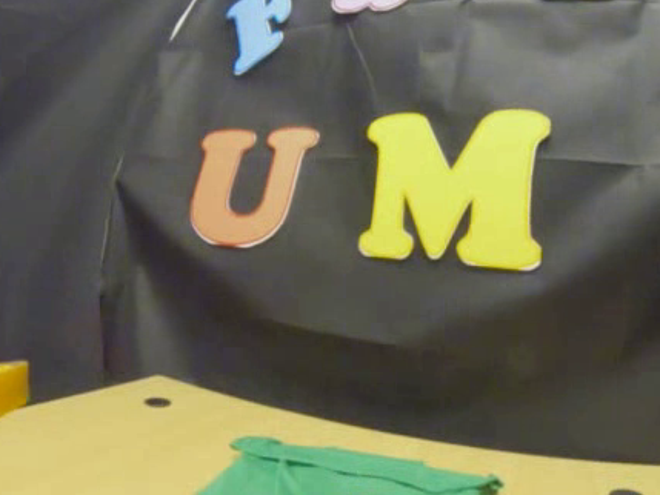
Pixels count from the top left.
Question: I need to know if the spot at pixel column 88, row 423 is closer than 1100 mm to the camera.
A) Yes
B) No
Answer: A

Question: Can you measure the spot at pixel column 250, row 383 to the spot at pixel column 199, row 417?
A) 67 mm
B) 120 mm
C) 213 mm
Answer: C

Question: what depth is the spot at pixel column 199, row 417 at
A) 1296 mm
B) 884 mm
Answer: B

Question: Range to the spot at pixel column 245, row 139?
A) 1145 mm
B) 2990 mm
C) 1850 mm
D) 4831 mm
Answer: A

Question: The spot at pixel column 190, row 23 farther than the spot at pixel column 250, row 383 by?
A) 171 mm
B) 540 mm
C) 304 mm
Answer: C

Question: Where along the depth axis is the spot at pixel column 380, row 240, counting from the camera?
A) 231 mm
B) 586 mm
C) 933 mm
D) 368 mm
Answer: C

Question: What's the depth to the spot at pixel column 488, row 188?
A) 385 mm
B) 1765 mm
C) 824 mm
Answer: C

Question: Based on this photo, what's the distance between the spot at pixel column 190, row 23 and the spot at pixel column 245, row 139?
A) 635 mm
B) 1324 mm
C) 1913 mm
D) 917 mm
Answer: A

